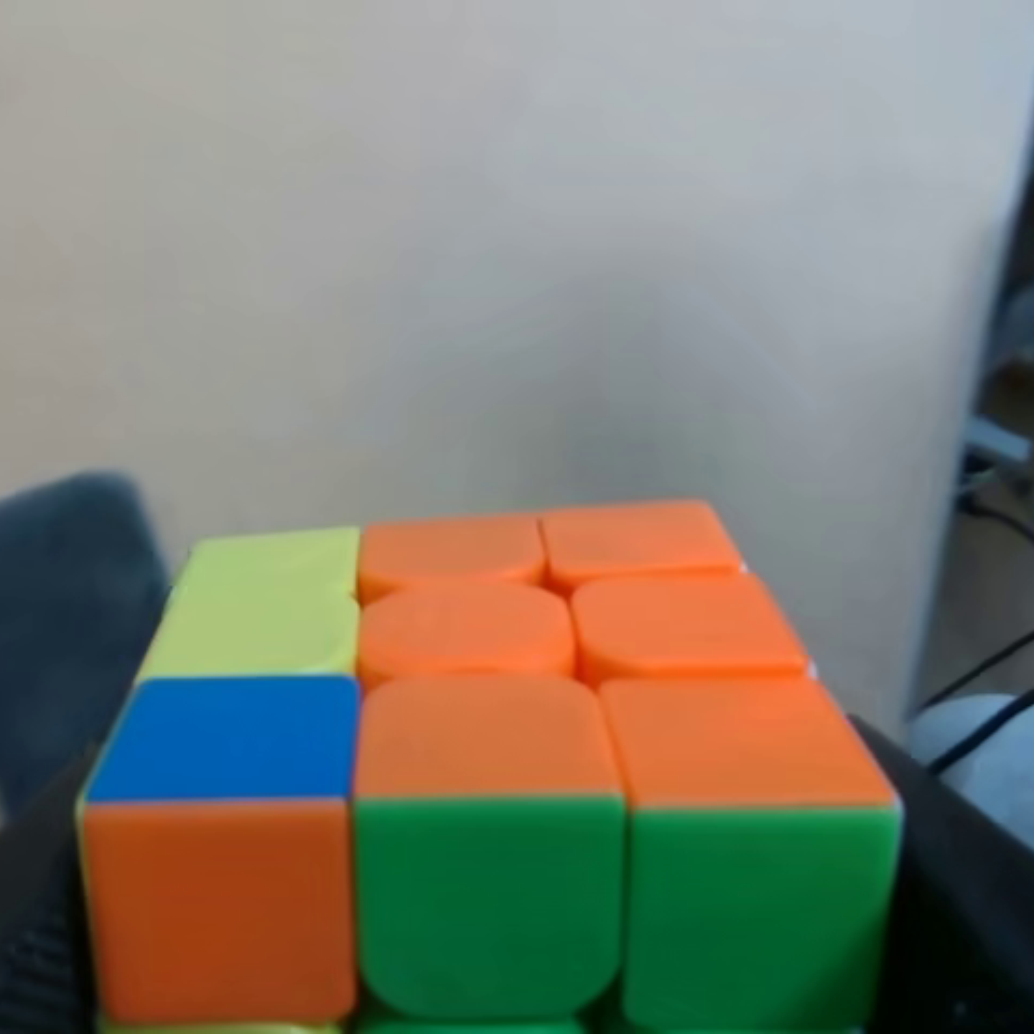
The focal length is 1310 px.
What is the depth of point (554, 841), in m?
0.085
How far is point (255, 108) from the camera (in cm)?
38.1
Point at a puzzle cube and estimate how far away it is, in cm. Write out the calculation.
Location: (408, 554)
Endpoints: (357, 565), (542, 545)
Size in pixels = √((542 - 357)² + (565 - 545)²) = 186 px
True size ≈ 1.7 cm
Distance = focal length · true size / size in pixels = 1310 · 1.7 / 186 = 12.0 cm
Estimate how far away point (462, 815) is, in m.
0.085
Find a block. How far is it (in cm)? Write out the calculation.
Location: (487, 802)
Endpoints: (356, 847), (623, 847)
Size in pixels = 623 - 356 = 267 px
True size ≈ 1.7 cm
Distance = focal length · true size / size in pixels = 1310 · 1.7 / 267 = 8.3 cm
